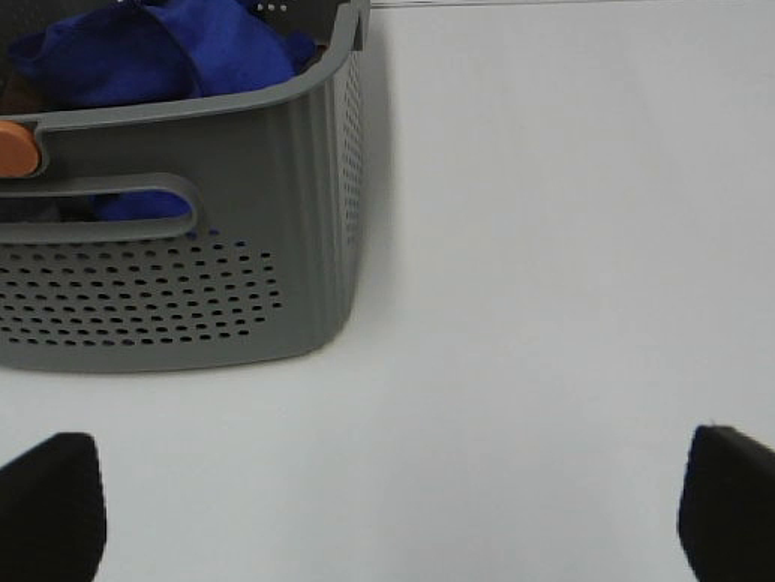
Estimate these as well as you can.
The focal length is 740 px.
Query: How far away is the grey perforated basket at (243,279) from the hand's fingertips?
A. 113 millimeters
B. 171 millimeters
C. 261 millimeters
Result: C.
